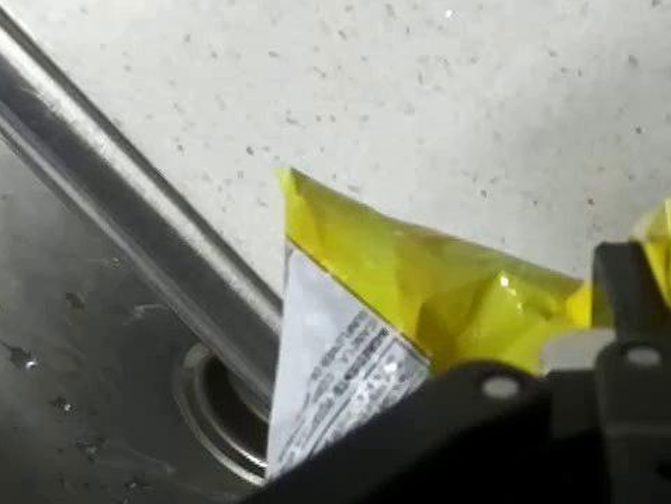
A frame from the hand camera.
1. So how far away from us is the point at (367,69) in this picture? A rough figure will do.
The point at (367,69) sits about 30 cm away.
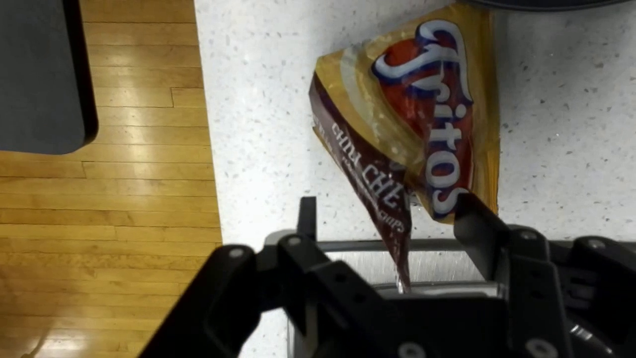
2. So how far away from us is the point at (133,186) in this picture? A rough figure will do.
The point at (133,186) sits about 120 cm away.
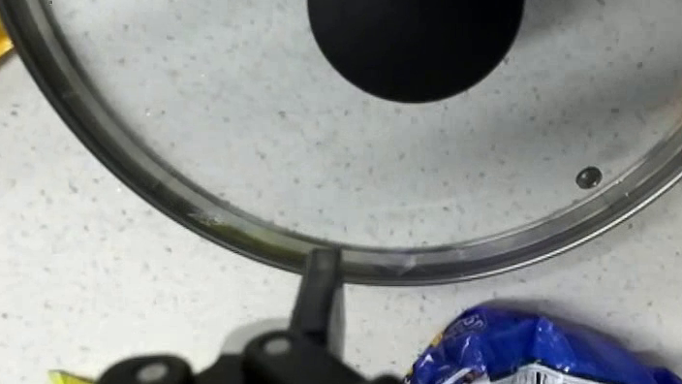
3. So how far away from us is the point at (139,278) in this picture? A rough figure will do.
The point at (139,278) sits about 33 cm away.
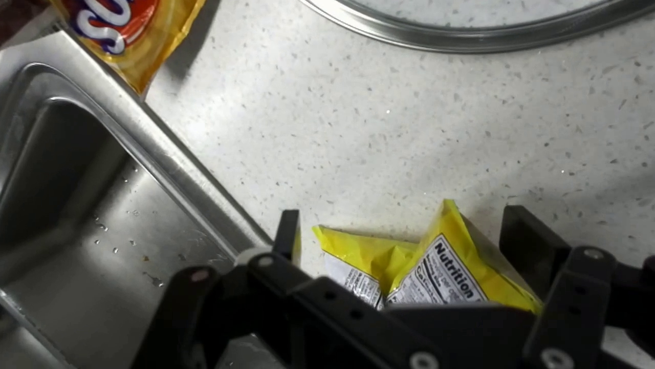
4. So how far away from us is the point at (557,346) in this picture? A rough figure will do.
The point at (557,346) sits about 7 cm away.
